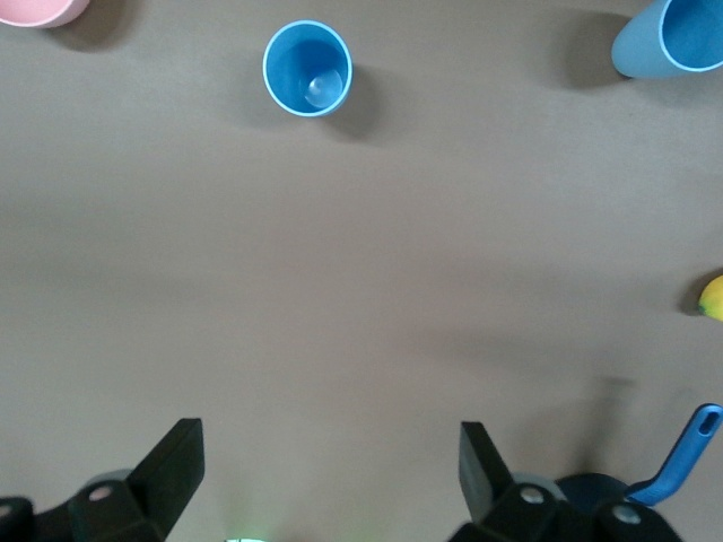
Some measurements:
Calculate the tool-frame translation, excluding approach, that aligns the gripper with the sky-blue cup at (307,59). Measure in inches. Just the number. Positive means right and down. (-1.8, -9.7)
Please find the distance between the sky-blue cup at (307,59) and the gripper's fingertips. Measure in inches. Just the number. 16.1
